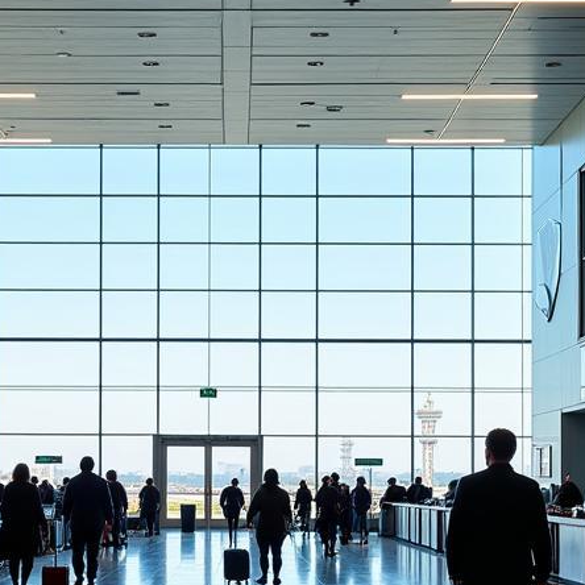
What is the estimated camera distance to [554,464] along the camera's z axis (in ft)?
106

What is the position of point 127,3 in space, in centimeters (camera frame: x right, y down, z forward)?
(-233, -408, 2281)

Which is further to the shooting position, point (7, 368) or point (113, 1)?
point (7, 368)

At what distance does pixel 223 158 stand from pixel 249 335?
4500mm

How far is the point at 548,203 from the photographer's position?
110 feet

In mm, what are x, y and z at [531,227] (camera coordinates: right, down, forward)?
(5389, -1470, 36753)

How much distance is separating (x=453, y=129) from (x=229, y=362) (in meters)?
10.4

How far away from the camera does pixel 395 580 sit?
22805 millimetres

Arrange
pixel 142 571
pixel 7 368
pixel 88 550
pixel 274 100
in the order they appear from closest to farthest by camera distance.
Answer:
pixel 88 550, pixel 142 571, pixel 274 100, pixel 7 368

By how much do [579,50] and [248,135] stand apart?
9.50m

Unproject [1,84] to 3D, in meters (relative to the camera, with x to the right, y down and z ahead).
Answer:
(-5.12, -3.65, 28.42)

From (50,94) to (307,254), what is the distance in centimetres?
1259

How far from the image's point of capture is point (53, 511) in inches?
1323

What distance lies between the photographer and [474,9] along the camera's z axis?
2319 centimetres

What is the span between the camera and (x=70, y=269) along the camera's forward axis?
4001 centimetres

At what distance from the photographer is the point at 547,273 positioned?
3349 cm

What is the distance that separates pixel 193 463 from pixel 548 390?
1084cm

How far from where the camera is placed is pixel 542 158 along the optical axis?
34.1 m

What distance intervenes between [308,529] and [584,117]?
587 inches

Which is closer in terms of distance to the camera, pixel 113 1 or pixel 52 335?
pixel 113 1

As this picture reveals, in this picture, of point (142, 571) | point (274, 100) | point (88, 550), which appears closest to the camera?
point (88, 550)

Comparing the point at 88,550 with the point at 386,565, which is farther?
the point at 386,565

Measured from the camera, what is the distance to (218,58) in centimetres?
2644
